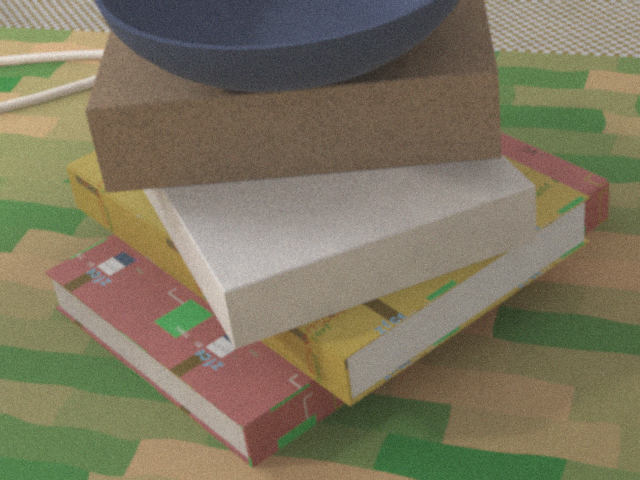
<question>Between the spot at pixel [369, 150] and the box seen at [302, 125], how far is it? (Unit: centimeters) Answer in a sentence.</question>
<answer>Measured point to point, the box seen at [302, 125] and the spot at pixel [369, 150] are 3.4 centimetres apart.</answer>
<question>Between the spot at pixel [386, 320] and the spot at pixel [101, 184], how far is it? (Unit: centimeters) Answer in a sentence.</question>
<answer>Measured point to point, the spot at pixel [101, 184] and the spot at pixel [386, 320] are 19.8 centimetres apart.</answer>
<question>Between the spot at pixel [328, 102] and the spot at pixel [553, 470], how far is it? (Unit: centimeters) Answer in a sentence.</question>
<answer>Measured point to point, the spot at pixel [553, 470] and the spot at pixel [328, 102] are 19.2 centimetres apart.</answer>
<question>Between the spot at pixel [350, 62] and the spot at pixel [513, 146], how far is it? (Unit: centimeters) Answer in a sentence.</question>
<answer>Measured point to point, the spot at pixel [513, 146] and the spot at pixel [350, 62] are 21.0 centimetres apart.</answer>
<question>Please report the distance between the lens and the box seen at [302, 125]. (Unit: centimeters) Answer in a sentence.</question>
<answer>From where the picture was taken, the box seen at [302, 125] is about 59.9 centimetres away.</answer>
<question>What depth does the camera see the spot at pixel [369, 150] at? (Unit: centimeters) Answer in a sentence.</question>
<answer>Looking through the camera, the spot at pixel [369, 150] is about 60.7 centimetres away.</answer>
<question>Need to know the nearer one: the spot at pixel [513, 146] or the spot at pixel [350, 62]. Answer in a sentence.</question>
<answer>Comparing how far the spot at pixel [513, 146] and the spot at pixel [350, 62] are from the camera, the nearer is the spot at pixel [350, 62].</answer>
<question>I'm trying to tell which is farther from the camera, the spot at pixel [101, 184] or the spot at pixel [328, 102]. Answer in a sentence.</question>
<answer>Between the spot at pixel [101, 184] and the spot at pixel [328, 102], the more distant from the lens is the spot at pixel [101, 184].</answer>
